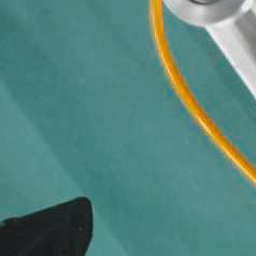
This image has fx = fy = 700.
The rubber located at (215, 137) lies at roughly 247mm from the camera.
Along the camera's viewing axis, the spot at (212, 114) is 308mm out.
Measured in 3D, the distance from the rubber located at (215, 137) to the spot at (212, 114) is 62mm.
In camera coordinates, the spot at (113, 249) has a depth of 329mm.
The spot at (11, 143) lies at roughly 333mm from the camera.
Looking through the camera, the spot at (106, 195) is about 325mm away.
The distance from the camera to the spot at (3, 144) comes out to 334mm.
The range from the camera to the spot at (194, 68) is 307mm.
